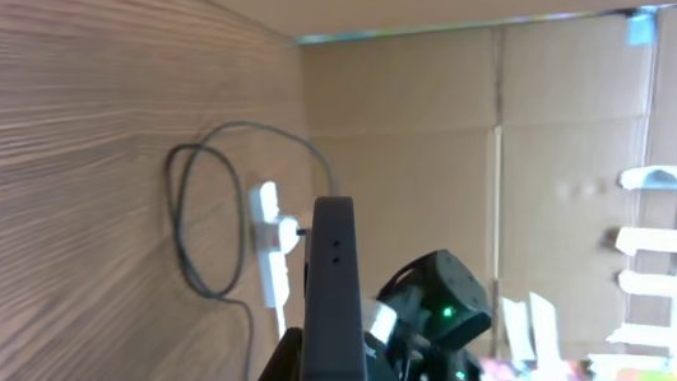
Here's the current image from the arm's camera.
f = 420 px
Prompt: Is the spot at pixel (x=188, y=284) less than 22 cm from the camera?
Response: no

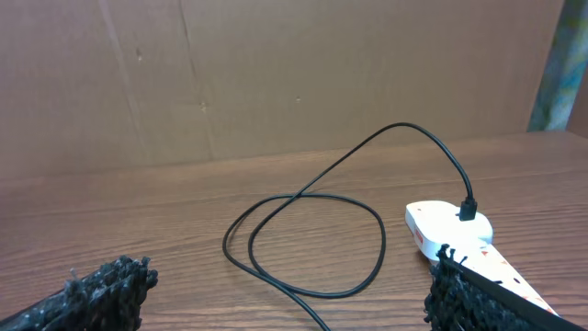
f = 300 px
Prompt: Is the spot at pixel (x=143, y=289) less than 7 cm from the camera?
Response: no

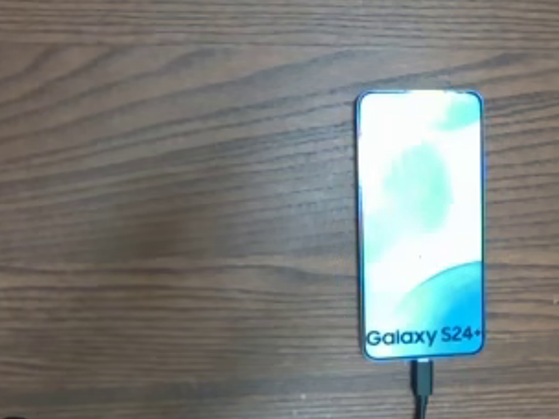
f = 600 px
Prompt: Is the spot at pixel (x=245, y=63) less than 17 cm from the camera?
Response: no

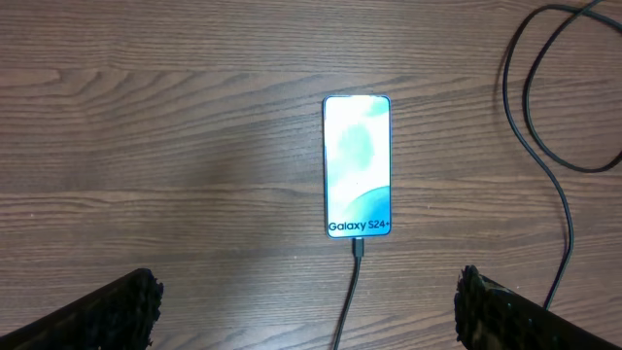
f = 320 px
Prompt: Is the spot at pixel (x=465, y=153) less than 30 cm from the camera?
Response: no

